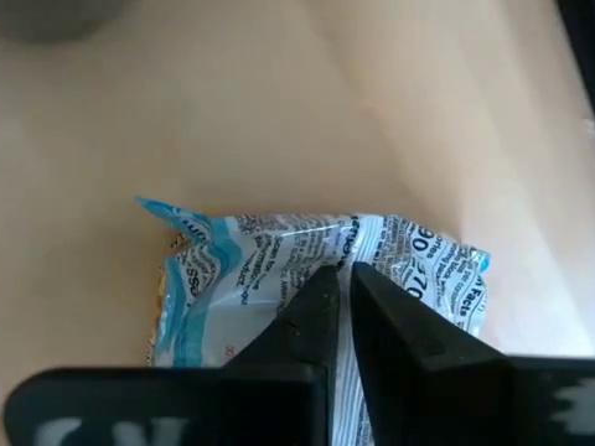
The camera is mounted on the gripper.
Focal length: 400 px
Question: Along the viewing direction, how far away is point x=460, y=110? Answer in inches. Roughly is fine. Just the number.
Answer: 5

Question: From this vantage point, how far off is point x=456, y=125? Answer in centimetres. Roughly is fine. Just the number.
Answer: 13

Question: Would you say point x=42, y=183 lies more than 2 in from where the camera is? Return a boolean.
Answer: True

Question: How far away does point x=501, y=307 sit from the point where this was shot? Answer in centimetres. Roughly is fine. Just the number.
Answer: 15

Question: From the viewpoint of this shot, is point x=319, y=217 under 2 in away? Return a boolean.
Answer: False

